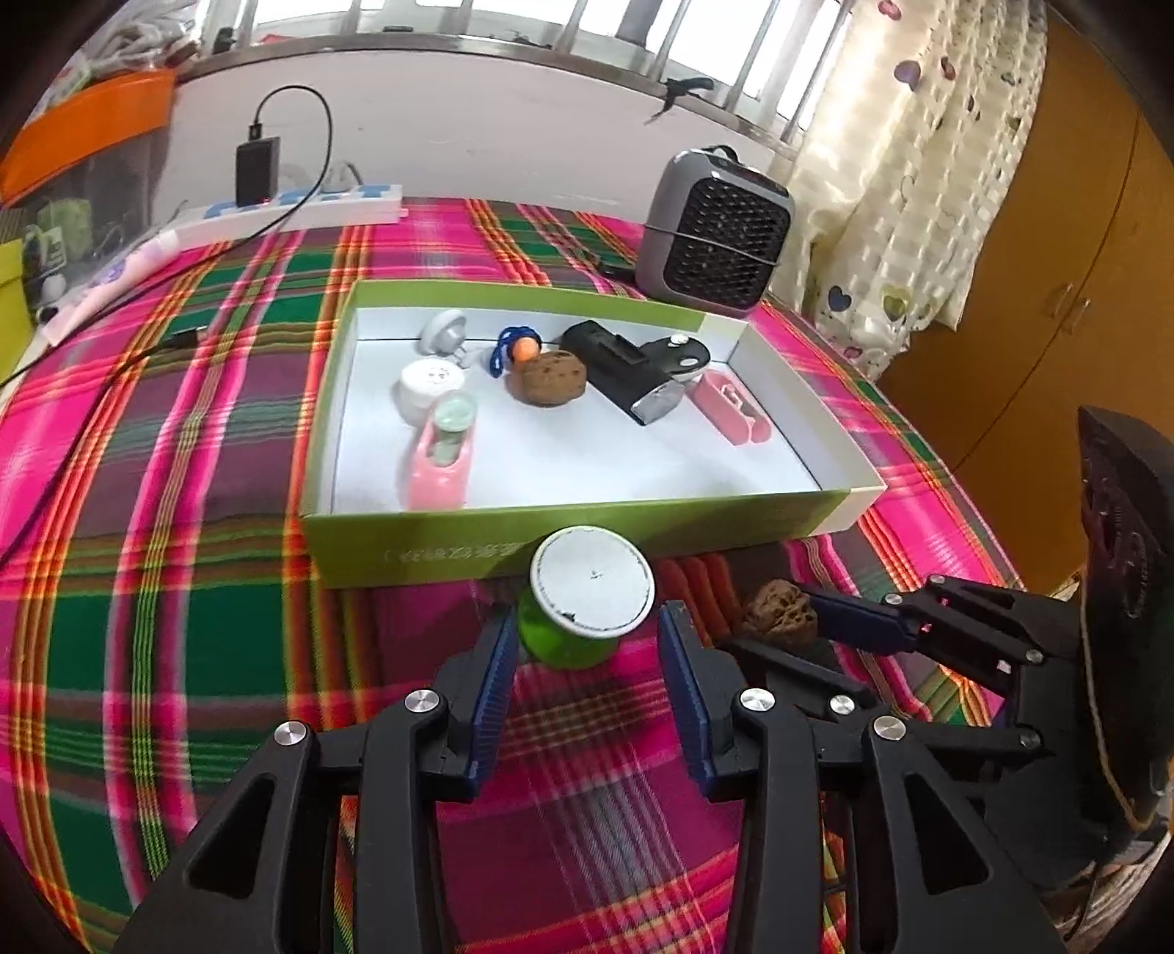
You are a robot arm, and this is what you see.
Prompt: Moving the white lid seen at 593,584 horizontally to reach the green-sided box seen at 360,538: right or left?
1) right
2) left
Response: 2) left

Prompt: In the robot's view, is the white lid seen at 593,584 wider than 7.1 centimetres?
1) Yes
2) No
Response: 2) No

